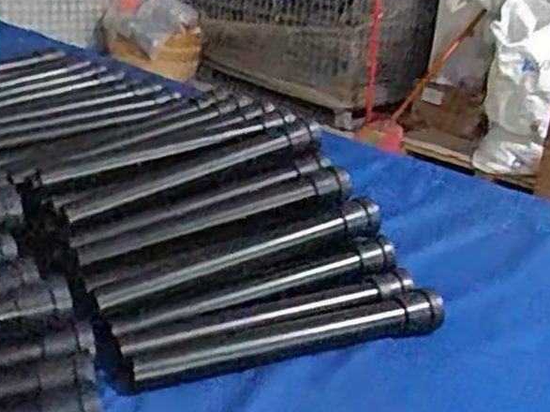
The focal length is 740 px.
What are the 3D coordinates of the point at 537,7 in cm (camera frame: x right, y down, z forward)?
(89.5, -67.7, 249.7)

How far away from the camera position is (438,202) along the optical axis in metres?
0.872

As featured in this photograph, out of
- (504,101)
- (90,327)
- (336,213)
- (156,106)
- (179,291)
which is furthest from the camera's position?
(504,101)

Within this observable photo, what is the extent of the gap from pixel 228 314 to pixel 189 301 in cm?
3.1

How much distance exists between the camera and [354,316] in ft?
1.862

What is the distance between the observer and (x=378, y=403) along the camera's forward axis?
0.507 m

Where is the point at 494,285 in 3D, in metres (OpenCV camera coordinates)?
(0.209, 0.075, 0.698)

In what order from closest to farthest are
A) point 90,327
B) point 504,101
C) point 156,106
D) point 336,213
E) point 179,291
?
1. point 90,327
2. point 179,291
3. point 336,213
4. point 156,106
5. point 504,101

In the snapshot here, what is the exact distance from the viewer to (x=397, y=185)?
90.3 cm

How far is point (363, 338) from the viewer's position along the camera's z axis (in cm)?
56.4

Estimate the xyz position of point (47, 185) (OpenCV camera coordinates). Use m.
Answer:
(-0.191, -0.017, 0.632)

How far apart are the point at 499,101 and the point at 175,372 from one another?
7.630ft

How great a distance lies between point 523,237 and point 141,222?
16.08 inches

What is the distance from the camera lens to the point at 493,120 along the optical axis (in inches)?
106.18

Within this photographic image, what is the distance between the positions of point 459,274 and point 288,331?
24.1 cm

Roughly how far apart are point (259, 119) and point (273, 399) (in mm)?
308

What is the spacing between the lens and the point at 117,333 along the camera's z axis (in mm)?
532

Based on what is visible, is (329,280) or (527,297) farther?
(527,297)

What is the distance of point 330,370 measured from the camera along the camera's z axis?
0.536 meters

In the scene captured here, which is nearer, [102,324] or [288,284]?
[102,324]

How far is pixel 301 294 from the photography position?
1.934ft

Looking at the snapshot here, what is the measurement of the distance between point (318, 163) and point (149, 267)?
0.189 metres

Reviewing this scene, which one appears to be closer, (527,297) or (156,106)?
(527,297)
